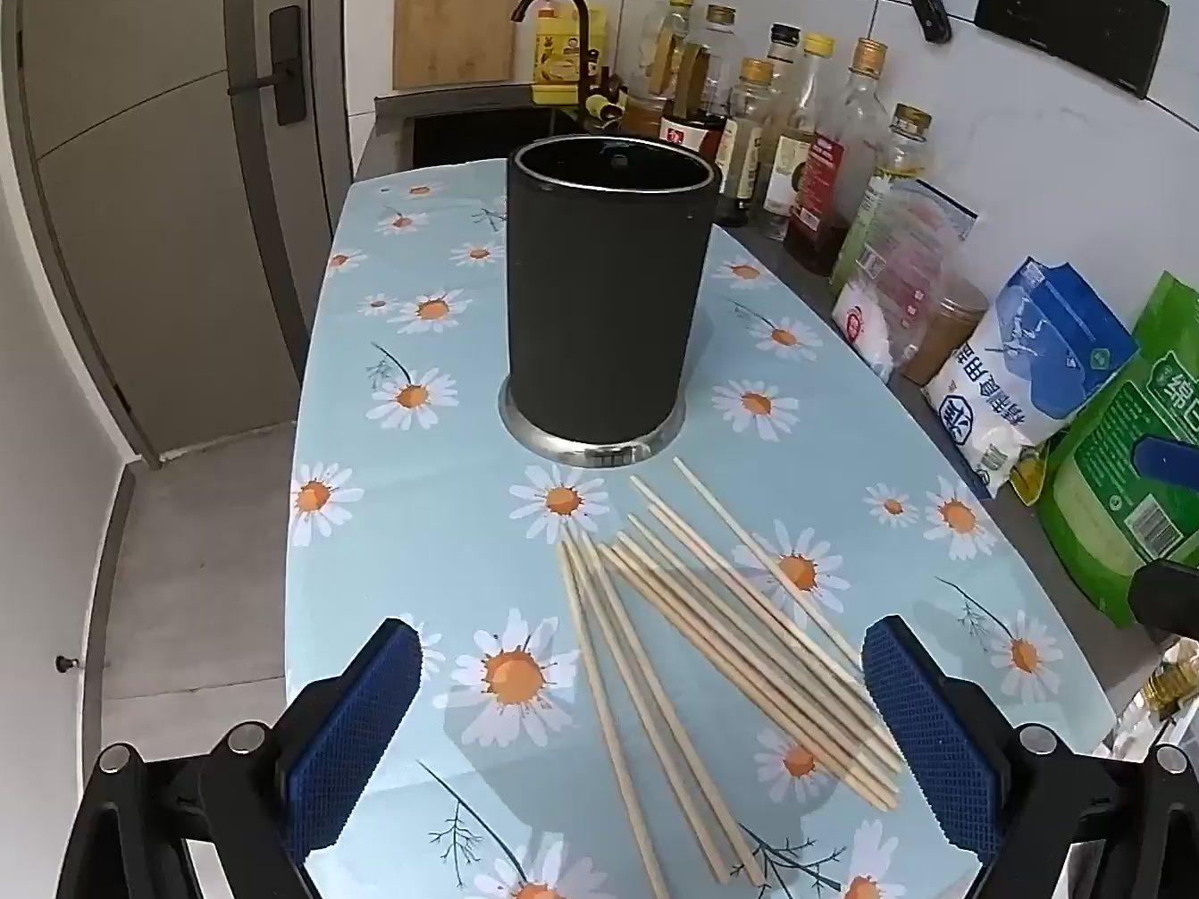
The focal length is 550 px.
Which 3D move takes the black metal cup located at <610, 221> to the pale wooden chopstick located at <565, 567>, stated as camera left/right, up/down and forward/back distances? Measure in millimetres. Count right and down and forward as positive. Return JSON.
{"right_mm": -25, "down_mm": 153, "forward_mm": 53}

Do you think the black metal cup located at <610, 221> is narrow enough for the gripper fingers if they open to 50 mm? Return JSON.
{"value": false}

